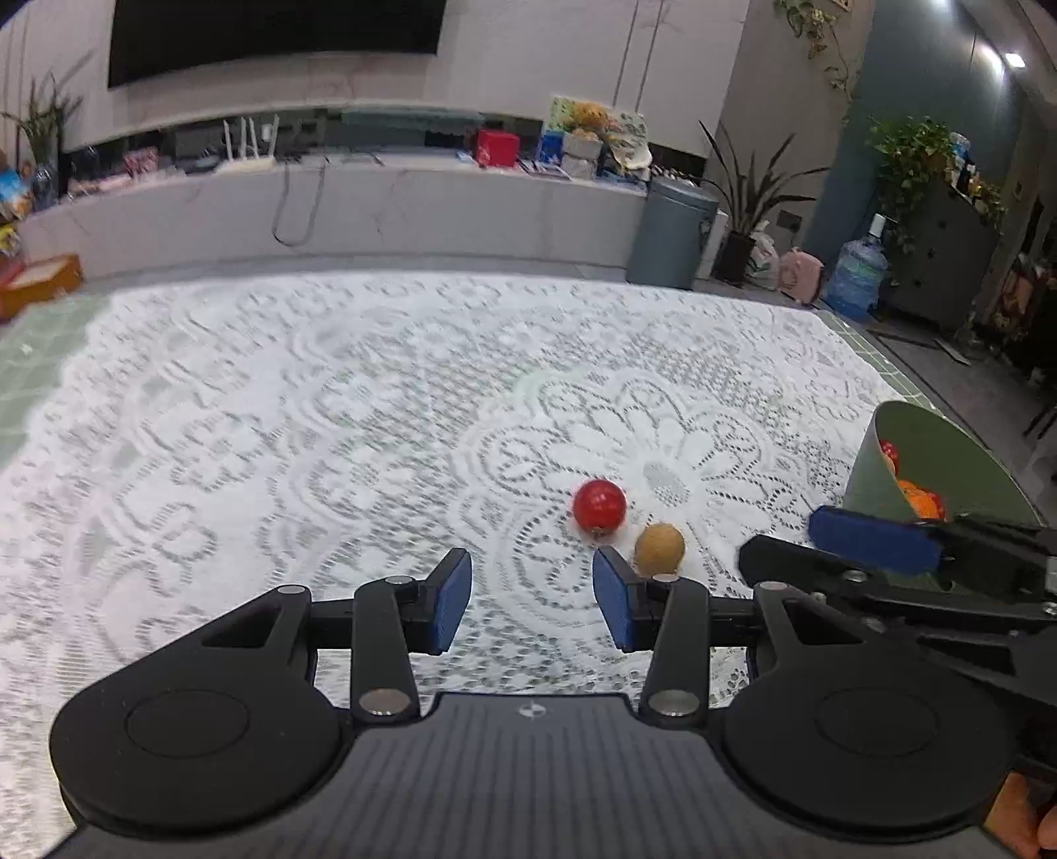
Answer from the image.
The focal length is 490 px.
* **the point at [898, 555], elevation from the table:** 10.5cm
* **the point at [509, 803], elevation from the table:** 14.0cm
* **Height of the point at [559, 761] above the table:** 13.7cm
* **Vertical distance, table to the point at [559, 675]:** 0.0cm
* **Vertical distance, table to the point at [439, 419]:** 0.0cm
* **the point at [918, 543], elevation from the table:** 11.3cm
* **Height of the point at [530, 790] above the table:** 13.9cm
